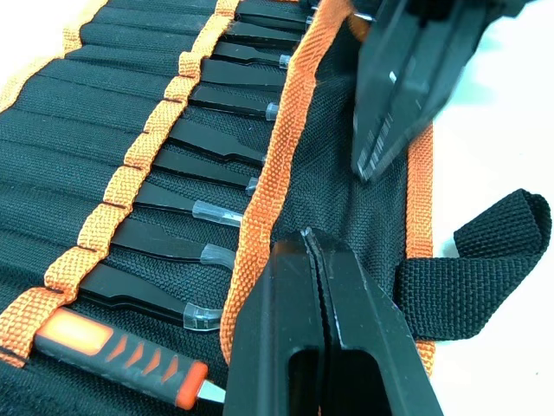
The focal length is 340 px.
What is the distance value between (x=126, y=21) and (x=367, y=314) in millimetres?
177

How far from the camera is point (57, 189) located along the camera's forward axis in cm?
11.5

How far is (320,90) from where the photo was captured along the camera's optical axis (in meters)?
0.122

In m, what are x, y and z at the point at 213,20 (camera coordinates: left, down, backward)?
(0.030, -0.090, -0.164)

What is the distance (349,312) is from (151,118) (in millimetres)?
106

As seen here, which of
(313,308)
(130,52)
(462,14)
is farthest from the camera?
(130,52)

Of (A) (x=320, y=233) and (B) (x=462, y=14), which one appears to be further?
(B) (x=462, y=14)

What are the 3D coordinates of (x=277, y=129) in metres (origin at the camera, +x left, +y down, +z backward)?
(0.000, -0.027, -0.117)

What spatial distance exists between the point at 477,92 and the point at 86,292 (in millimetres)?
160

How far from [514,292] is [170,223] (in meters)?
0.106

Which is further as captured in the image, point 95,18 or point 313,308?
point 95,18

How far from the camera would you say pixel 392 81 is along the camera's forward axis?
11.0cm

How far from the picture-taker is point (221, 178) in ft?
0.387

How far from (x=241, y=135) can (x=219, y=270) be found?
0.053 m

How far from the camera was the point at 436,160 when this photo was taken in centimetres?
12.1

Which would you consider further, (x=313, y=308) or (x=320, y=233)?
(x=320, y=233)

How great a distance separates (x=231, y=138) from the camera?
0.414ft

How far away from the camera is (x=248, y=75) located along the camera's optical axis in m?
0.143

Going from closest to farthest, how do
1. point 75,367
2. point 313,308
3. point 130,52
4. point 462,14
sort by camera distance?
point 313,308
point 75,367
point 462,14
point 130,52

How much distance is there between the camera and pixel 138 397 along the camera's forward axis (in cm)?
8.3

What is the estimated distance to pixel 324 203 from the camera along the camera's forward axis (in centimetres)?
10.9

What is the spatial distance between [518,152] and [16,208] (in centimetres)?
17.8

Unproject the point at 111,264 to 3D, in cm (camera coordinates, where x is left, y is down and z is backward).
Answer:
(5.0, 1.8, -10.3)
